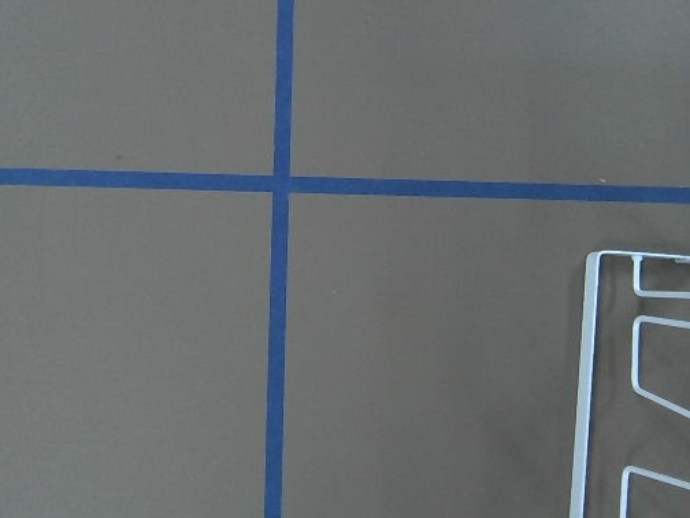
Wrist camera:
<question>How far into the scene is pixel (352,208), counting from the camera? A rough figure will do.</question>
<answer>Approximately 39 cm</answer>
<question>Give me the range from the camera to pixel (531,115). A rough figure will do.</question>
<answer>Approximately 40 cm</answer>
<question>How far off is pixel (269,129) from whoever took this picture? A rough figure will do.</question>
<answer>Approximately 39 cm</answer>
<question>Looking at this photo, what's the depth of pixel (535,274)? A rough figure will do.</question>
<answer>Approximately 39 cm</answer>
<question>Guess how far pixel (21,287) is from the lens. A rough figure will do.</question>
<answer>Approximately 37 cm</answer>
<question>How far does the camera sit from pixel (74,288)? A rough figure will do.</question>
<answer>Approximately 37 cm</answer>
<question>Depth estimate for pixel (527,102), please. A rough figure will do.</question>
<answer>Approximately 40 cm</answer>
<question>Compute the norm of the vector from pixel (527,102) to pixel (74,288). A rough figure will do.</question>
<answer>Approximately 30 cm</answer>
